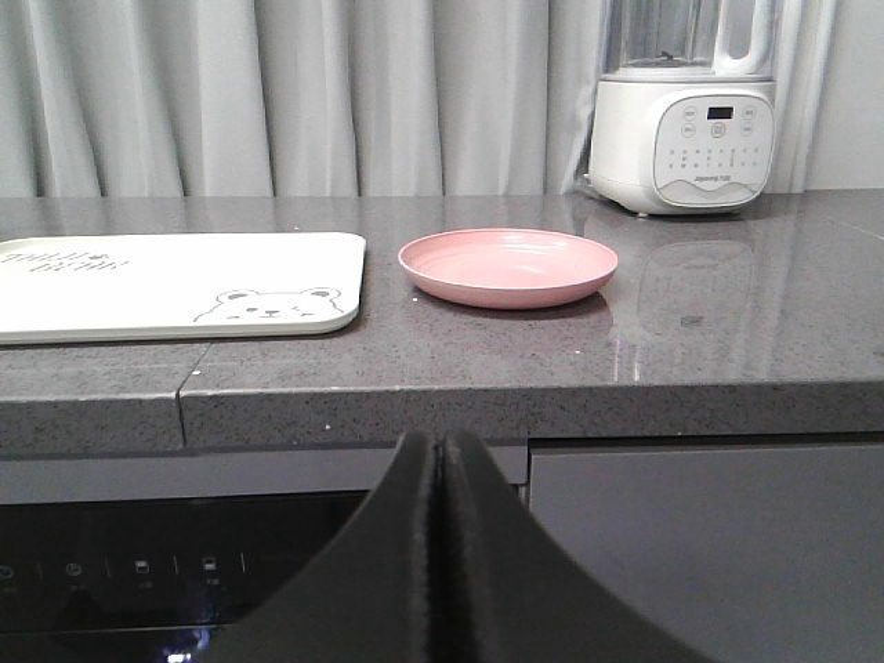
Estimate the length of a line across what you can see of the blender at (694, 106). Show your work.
Actual size ≈ 21.2 cm
Endpoints: (596, 105), (772, 107)
Apparent size = √((772 - 596)² + (107 - 105)²) = 176 px
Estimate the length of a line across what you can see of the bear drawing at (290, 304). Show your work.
Actual size ≈ 9.8 cm
Endpoints: (212, 307), (334, 303)
Apparent size = √((334 - 212)² + (307 - 303)²) = 122 px
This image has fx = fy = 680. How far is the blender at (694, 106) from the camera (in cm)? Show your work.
Distance = focal length · actual size / apparent size = 680 · 21.2 / 176 = 81.9 cm
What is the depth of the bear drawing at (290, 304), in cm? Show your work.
Distance = focal length · actual size / apparent size = 680 · 9.8 / 122 = 54.6 cm
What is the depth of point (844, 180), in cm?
106.6
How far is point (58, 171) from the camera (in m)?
1.00
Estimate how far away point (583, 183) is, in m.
1.03
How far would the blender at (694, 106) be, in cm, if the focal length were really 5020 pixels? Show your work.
Distance = focal length · actual size / apparent size = 5020 · 21.2 / 176 = 604.7 cm
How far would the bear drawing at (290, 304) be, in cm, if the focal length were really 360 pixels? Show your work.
Distance = focal length · actual size / apparent size = 360 · 9.8 / 122 = 28.9 cm
